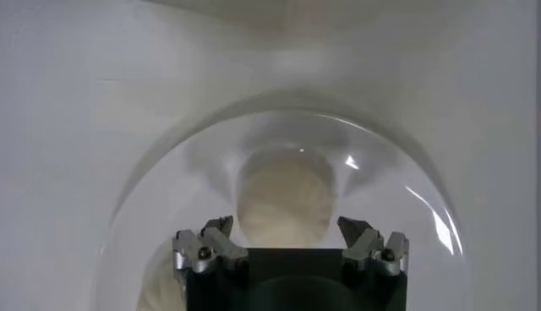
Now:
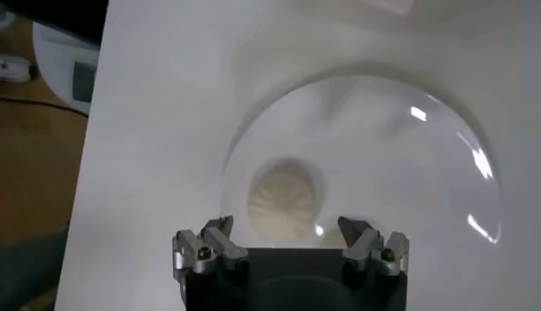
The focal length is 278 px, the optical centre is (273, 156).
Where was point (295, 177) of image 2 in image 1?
hidden
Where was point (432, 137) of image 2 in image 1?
[374, 173]
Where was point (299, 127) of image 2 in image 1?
[199, 189]
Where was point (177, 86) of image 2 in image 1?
[17, 158]
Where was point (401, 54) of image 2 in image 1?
[319, 73]
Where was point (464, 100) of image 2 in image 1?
[403, 118]
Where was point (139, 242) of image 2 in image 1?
out of view
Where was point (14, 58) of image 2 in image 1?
out of view
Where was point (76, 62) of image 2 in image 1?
out of view
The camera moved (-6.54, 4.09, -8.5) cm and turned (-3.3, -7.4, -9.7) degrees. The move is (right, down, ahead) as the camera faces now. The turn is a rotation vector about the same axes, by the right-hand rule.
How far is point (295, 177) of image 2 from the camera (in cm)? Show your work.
In image 1: hidden, so can't triangulate
Depth by eye ≈ 33.7 cm
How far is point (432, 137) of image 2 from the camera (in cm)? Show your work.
In image 1: (374, 173)
Lens distortion: small
With the camera's turn undone = (374, 173) rotated by (3.3, 7.4, 9.7) degrees = (413, 178)
Disparity in y = 178 − 137 = 41 px
Pixels from centre = 178 − 156 = 22 px
Depth = (focal length × move down − pixels from centre × move ahead) / disparity = (278 × 4.09 − 22 × (-8.5)) / 41 = (1137.02 − (-187)) / 41 = 1324.02 / 41 = 32.3 cm
